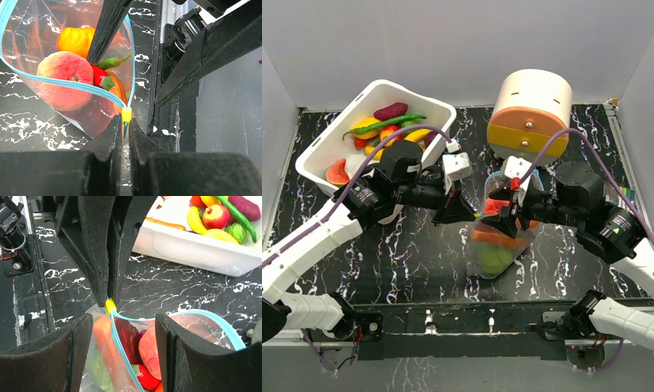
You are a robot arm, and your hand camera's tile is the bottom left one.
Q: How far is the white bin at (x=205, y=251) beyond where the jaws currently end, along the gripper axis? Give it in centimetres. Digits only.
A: 27.0
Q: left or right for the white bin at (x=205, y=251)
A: right
